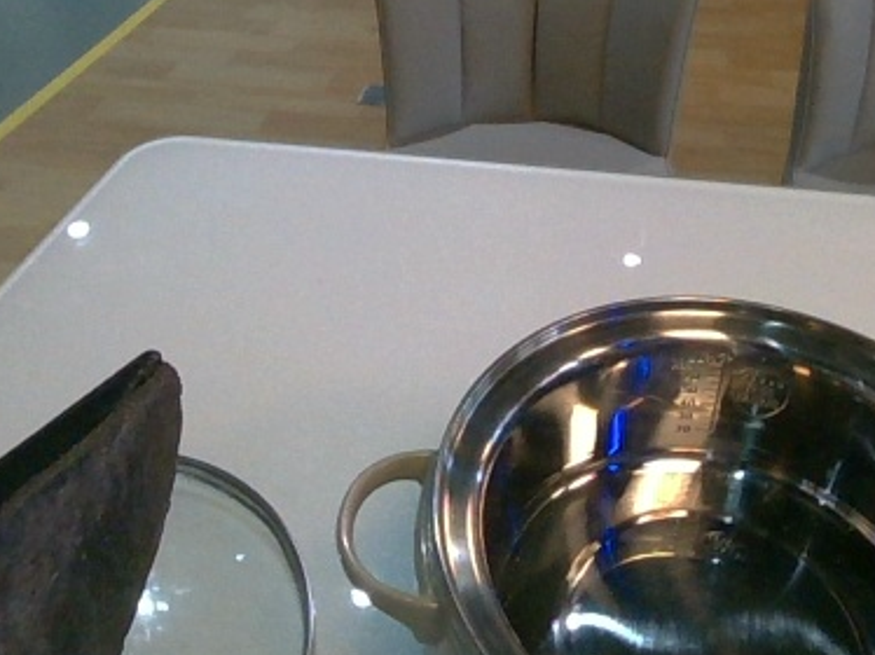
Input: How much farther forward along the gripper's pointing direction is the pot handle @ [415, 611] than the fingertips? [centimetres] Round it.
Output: 14cm.
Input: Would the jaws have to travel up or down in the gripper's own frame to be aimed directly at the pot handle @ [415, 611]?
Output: Down.
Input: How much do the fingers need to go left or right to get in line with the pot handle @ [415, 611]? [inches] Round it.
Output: Left 1in.
